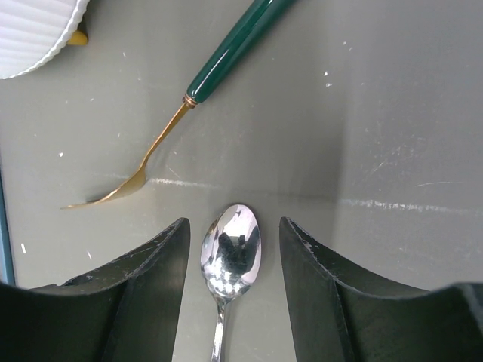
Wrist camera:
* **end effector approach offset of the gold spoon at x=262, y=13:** 6.0 centimetres.
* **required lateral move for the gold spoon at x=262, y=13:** Right.
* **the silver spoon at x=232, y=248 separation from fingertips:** 2.3 centimetres.
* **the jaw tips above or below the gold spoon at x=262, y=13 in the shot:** Below.
